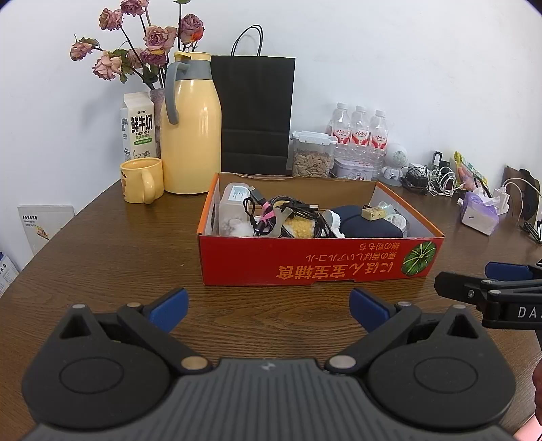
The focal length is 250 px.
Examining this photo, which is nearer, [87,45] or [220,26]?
[87,45]

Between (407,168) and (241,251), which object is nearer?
(241,251)

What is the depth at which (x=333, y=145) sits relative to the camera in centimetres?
61.8

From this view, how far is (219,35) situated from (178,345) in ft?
2.591

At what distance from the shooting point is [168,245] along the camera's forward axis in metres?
0.364

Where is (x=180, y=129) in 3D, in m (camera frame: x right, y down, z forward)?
(-0.181, -0.198, 0.468)

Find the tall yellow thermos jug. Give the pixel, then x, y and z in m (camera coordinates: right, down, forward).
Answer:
(189,132), at (-0.164, -0.192, 0.477)

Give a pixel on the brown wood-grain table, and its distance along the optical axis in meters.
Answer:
(101, 258), 0.316 meters

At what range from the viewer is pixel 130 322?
7.5 centimetres

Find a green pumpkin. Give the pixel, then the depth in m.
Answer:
[419,259], 0.309 m

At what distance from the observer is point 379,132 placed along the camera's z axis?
2.282ft

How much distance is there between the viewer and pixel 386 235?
312mm

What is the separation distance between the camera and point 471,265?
363 millimetres

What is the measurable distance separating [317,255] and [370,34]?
74.7 cm

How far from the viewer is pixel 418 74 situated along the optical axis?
633 mm

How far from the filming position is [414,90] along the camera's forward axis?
662 mm

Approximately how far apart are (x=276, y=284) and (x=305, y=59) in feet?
2.146

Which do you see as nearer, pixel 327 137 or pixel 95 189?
pixel 327 137

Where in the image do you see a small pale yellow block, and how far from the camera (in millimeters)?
(372, 213), 337 millimeters

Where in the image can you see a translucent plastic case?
(233,206)

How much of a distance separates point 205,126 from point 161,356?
504 mm

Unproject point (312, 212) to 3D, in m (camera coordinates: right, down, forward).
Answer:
(0.062, -0.021, 0.358)
